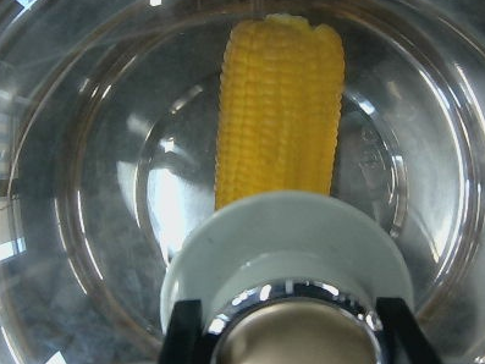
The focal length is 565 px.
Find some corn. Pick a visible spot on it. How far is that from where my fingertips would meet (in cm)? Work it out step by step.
Where the fingertips would meet: at (288, 329), depth ≈ 16.0 cm
Corn: at (280, 110), depth ≈ 21.9 cm
Forward = object depth - fingertip depth = 21.9 - 16.0 = 5.9 cm
Right of the fingertips ≈ 0.1 cm
Down from the fingertips ≈ -6.3 cm
Straight-line distance = √(forward² + right² + down²) = √(5.9² + 0.1² + (-6.3)²) = 8.6 cm
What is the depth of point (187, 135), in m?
0.28
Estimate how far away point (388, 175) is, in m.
0.28
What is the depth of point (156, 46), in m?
0.23
